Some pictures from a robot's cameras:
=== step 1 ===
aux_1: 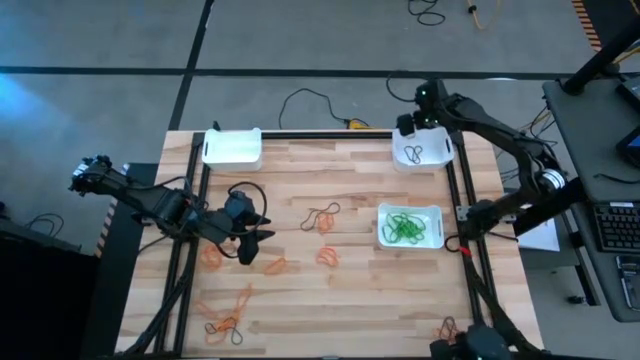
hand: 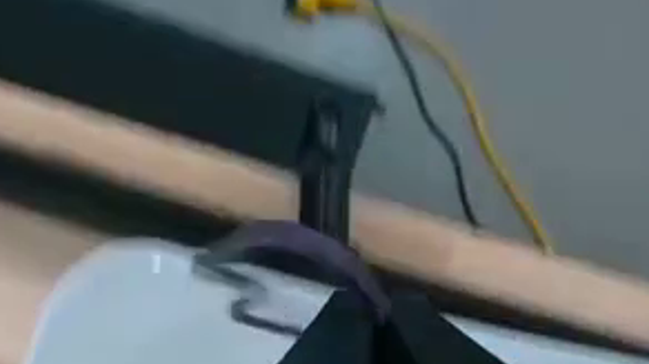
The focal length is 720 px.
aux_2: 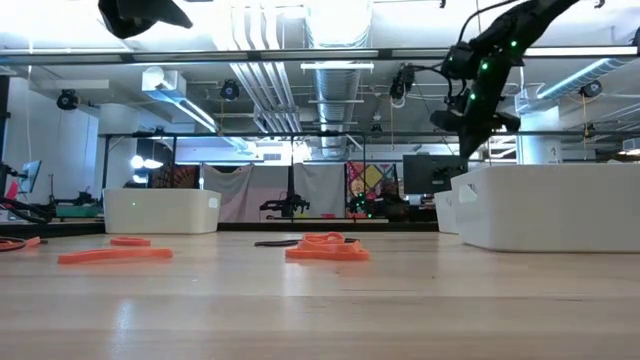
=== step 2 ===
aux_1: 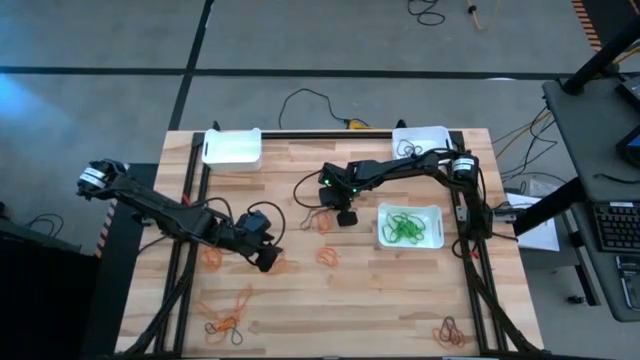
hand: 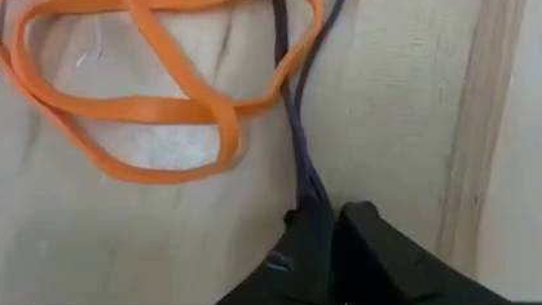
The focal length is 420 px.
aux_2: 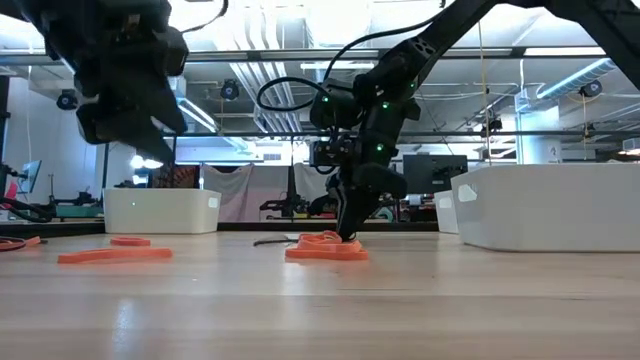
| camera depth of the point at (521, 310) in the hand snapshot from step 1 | 10.3 in |
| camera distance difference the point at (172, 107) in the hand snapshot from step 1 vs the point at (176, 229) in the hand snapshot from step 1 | 36.4 in |
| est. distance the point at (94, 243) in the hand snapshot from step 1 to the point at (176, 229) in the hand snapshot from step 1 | 1.2 in |
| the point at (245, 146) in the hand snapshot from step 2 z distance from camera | 3.8 in |
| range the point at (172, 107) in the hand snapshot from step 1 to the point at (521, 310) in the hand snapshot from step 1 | 39.1 in |
